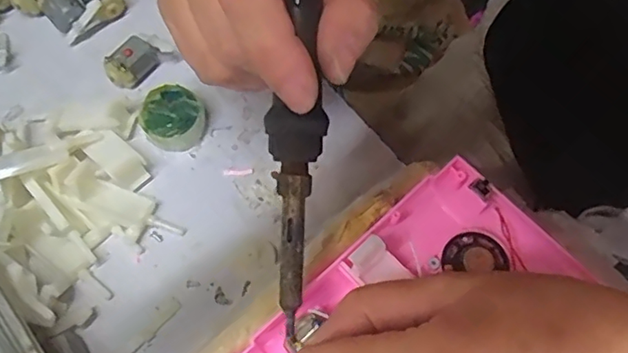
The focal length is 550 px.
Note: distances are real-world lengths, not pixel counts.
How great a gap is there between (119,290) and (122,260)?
15 mm

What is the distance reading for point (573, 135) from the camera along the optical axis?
419 mm

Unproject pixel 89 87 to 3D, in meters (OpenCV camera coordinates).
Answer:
(-0.126, -0.050, 0.311)

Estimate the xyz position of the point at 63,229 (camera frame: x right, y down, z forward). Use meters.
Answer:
(-0.118, 0.025, 0.259)

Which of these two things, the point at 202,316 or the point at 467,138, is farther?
the point at 467,138

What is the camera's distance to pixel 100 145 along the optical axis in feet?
0.93

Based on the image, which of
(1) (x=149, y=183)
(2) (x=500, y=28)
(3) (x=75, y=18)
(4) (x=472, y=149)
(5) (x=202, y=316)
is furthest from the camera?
(2) (x=500, y=28)

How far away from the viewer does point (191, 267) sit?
27.0 cm

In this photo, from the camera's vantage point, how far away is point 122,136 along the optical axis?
0.29 meters

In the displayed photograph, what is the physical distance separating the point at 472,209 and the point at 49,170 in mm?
200

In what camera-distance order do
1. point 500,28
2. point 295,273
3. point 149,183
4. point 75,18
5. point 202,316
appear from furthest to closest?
point 500,28 → point 75,18 → point 149,183 → point 202,316 → point 295,273

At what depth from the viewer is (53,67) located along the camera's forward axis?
0.32 m

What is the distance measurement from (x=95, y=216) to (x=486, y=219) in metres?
0.18

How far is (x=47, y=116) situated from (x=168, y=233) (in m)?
0.09

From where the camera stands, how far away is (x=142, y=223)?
272mm

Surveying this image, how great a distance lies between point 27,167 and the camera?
26.3 cm

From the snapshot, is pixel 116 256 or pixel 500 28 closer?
pixel 116 256

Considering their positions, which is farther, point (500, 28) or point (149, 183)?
point (500, 28)

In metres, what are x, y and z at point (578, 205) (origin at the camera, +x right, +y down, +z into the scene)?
(0.204, 0.023, 0.426)

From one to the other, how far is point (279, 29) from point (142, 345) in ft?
0.52

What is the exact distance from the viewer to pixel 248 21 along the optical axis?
176 mm

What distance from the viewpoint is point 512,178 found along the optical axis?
35.7 centimetres

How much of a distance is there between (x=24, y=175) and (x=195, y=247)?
8.7 cm
